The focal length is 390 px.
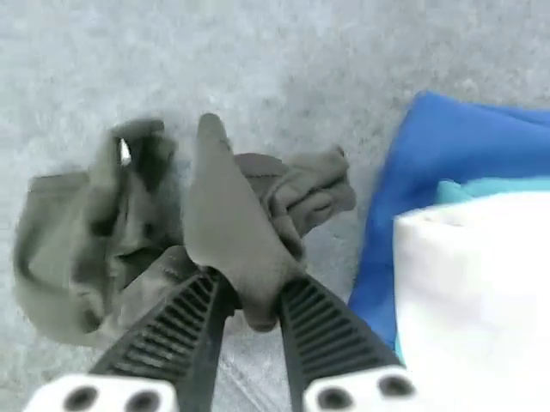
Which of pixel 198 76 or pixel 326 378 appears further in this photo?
pixel 198 76

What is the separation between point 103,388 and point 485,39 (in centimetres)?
26.4

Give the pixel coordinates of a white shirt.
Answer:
[473,293]

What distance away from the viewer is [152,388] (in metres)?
0.07

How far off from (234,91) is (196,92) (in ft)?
0.09

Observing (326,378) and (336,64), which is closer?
(326,378)

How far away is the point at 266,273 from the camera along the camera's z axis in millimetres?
115

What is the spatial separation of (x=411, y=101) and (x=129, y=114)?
19.8 centimetres

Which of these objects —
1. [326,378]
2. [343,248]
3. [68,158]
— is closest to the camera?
[326,378]

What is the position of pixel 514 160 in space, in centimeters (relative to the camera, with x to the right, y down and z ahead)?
(12.7, -2.0, 20.4)

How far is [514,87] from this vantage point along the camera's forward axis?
230 mm

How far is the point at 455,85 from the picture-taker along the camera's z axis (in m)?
0.24

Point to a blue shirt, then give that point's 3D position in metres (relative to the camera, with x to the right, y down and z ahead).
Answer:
[447,167], at (0.094, -0.017, 0.208)

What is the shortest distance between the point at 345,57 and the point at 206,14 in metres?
0.11

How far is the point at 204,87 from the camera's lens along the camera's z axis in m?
0.28

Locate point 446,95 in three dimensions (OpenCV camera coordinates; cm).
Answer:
(10.7, -6.4, 23.8)

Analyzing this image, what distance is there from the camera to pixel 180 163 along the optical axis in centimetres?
27.6

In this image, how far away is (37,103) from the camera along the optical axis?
310 millimetres

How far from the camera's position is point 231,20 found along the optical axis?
10.89 inches
